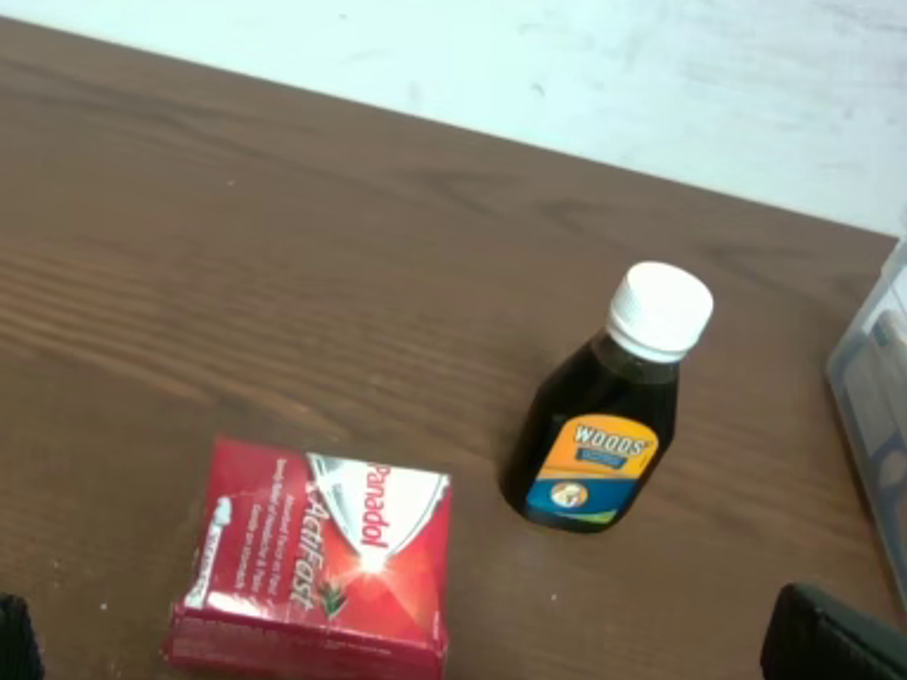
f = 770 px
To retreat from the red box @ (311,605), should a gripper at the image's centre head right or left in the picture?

Right

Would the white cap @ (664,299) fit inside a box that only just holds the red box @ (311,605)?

Yes

